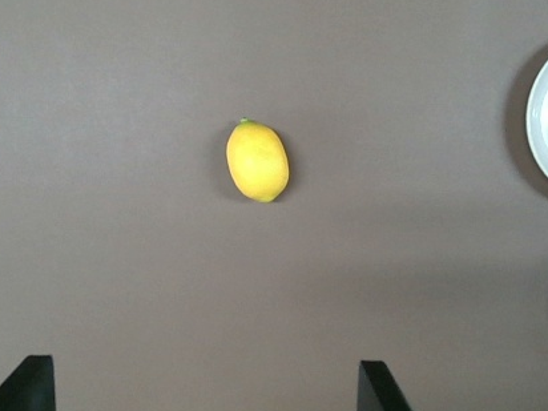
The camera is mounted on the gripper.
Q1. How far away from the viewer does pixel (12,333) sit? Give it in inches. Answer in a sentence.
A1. Seen from the camera, pixel (12,333) lies at a depth of 23.7 in.

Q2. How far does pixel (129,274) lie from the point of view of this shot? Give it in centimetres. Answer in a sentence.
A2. From where the picture was taken, pixel (129,274) is about 59.8 cm away.

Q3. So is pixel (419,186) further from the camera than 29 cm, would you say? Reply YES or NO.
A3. YES

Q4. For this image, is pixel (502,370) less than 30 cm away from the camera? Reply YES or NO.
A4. NO

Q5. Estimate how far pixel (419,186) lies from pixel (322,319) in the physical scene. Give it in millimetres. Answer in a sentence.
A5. A string stretched from pixel (322,319) to pixel (419,186) would measure 190 mm.

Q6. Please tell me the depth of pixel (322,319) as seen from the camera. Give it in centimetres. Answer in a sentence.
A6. In camera coordinates, pixel (322,319) has a depth of 61.1 cm.

